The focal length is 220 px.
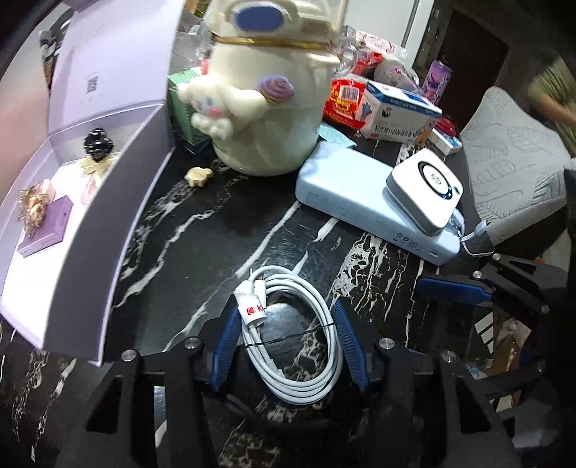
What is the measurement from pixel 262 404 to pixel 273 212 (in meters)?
0.138

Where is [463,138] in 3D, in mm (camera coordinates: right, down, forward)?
(458, -273, 387)

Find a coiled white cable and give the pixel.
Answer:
(292, 338)

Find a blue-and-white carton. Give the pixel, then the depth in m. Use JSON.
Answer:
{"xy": [396, 112], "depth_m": 0.217}

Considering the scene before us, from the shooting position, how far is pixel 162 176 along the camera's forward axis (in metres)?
0.184

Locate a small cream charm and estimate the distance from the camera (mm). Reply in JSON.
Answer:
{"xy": [198, 176], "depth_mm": 173}

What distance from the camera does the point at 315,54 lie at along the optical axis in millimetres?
99

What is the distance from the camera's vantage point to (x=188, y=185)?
0.592 ft

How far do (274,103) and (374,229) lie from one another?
0.388 feet

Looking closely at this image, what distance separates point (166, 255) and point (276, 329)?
9.5 cm

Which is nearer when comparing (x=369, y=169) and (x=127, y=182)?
(x=127, y=182)

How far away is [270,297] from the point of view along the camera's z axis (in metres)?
0.140

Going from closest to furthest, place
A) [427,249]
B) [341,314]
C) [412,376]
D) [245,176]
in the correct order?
[412,376] < [341,314] < [427,249] < [245,176]

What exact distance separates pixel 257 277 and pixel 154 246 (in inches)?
3.42

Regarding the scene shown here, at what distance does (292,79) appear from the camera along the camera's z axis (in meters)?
0.106

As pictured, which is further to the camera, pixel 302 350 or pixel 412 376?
pixel 302 350

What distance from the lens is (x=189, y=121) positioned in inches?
6.70

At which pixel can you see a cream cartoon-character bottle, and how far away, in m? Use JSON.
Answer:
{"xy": [274, 108], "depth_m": 0.121}

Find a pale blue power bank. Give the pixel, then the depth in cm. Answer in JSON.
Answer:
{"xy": [360, 202], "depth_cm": 15.4}

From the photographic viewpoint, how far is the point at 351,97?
10.01 inches

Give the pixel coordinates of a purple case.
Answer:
(47, 230)

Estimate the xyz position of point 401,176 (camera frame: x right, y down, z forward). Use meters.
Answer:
(0.085, -0.050, 0.142)

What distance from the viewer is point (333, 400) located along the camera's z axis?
10.9 centimetres
